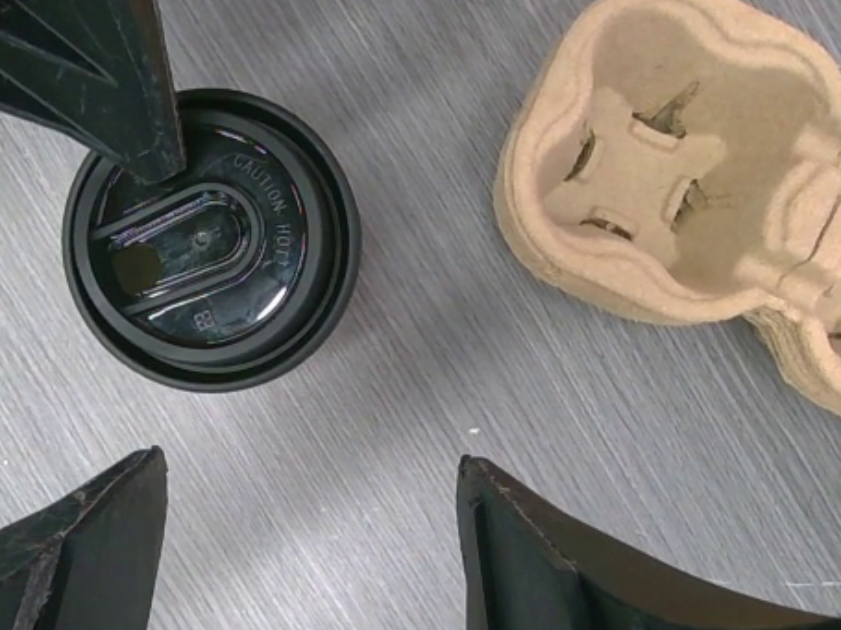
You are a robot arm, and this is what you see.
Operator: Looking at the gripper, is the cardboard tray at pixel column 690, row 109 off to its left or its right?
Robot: right
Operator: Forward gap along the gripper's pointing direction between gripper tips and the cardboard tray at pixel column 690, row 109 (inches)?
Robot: 6.7
